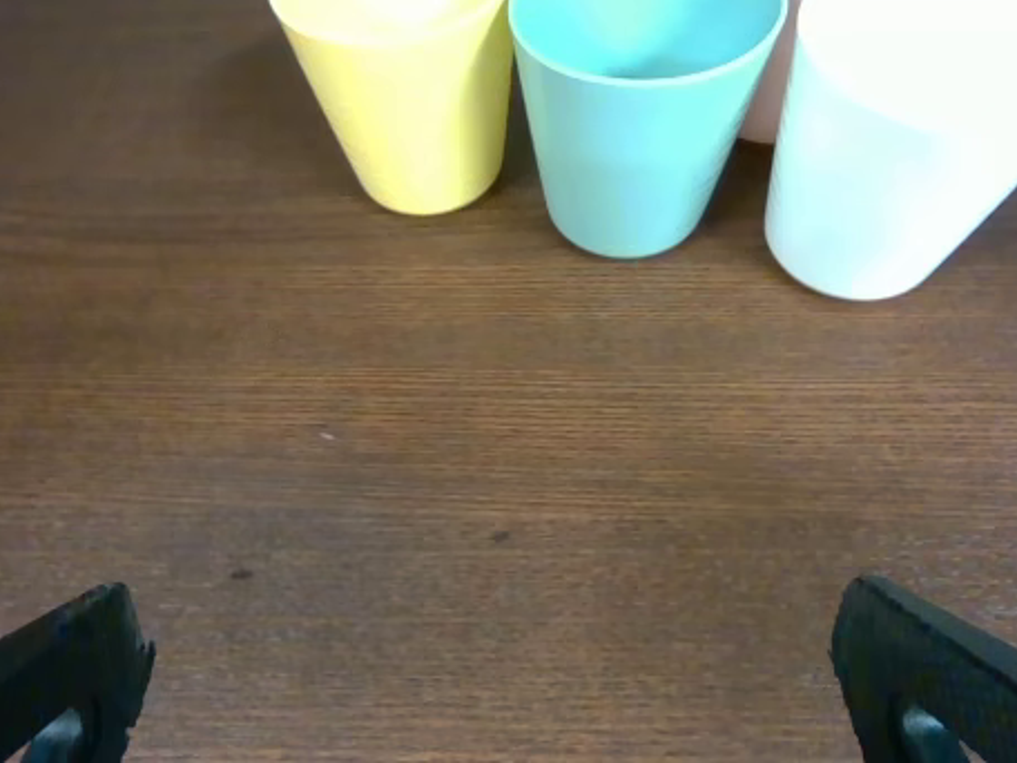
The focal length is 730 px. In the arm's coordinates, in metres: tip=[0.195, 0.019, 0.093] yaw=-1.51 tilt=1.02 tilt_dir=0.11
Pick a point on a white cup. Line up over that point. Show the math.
White cup: at (957, 56)
Going straight down, the gripper lands at: (525, 719)
Offset right in the image ~ 0.123 m
Offset up in the image ~ 0.153 m
Image right, in the arm's axes = (cos(yaw), sin(yaw)) = (cos(-1.51), sin(-1.51)) = (0.061, -0.998)
Image up, in the arm's axes = (-sin(yaw), cos(yaw)) = (0.998, 0.061)
Move = offset right * image right + offset up * image up = 0.123 * (0.061, -0.998) + 0.153 * (0.998, 0.061) = (0.160, -0.113) m
New position = tip + move = (0.195, 0.019) + (0.160, -0.113) = (0.355, -0.094) m
Distance to move = sqrt(0.160**2 + (-0.113)**2) = 0.196 m
Lined up to begin with (within 0.02 m)? 0.196 >= 0.02, so no
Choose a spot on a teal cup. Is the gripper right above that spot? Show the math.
Teal cup: at (645, 34)
Going straight down, the gripper lands at: (525, 719)
Offset right in the image ~ 0.046 m
Offset up in the image ~ 0.205 m
Image right, in the arm's axes = (cos(yaw), sin(yaw)) = (cos(-1.51), sin(-1.51)) = (0.061, -0.998)
Image up, in the arm's axes = (-sin(yaw), cos(yaw)) = (0.998, 0.061)
Move = offset right * image right + offset up * image up = 0.046 * (0.061, -0.998) + 0.205 * (0.998, 0.061) = (0.207, -0.033) m
New position = tip + move = (0.195, 0.019) + (0.207, -0.033) = (0.402, -0.014) m
Distance to move = sqrt(0.207**2 + (-0.033)**2) = 0.210 m
Lined up (within 0.02 m)? 0.210 >= 0.02, so no
